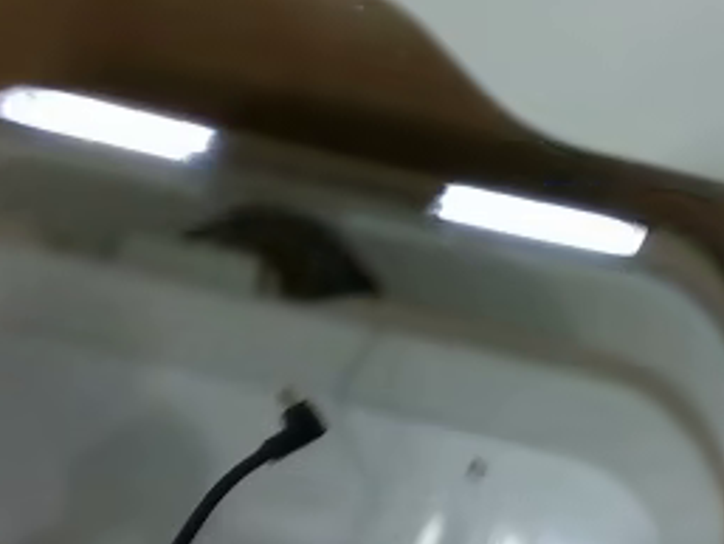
Camera-to-white plastic housing at (207, 463) range? -> 70.1 centimeters
What's the depth of the spot at pixel (156, 418) in this frame? -> 70.0 centimeters
Distance of the spot at pixel (556, 26) from the lens? -> 38.1 centimeters
What's the distance from my viewpoint to the spot at pixel (364, 63)? -> 121.5 centimeters
From where the camera sits, does the spot at pixel (333, 339) lie nearer than the spot at pixel (497, 43)? Answer yes or no. -> No
What distance is the spot at pixel (294, 348) from the camera at? -> 69.8 centimeters
